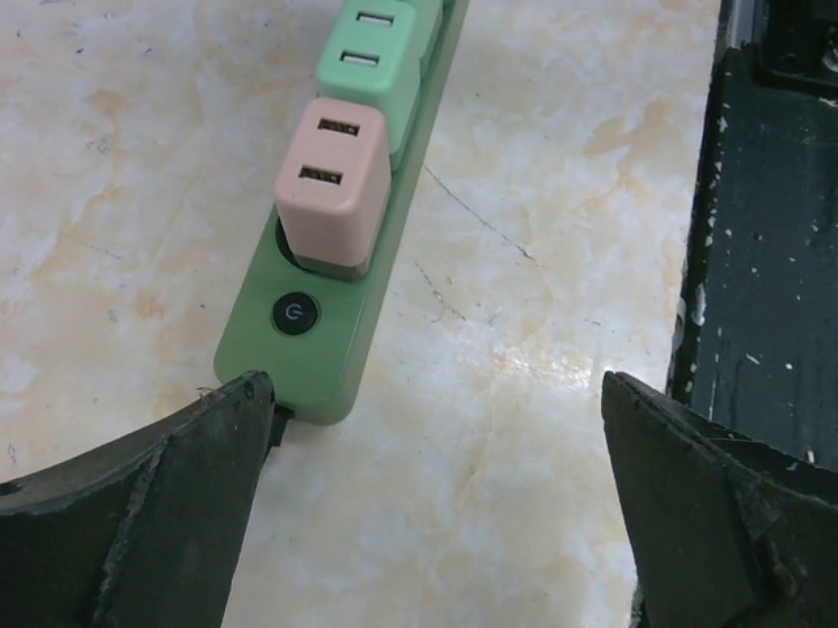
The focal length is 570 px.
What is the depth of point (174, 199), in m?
0.249
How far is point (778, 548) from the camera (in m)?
0.074
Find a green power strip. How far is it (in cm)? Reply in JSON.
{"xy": [312, 360], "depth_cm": 19.1}
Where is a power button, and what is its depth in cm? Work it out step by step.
Pixel: (296, 306)
Edges: (273, 314), (318, 314)
Size in the image = 318 - 273 = 45 px
True size: about 1.6 cm
Distance from the camera = focal length * true size / size in the image = 570 * 1.6 / 45 = 20.3 cm
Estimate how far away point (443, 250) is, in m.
0.240
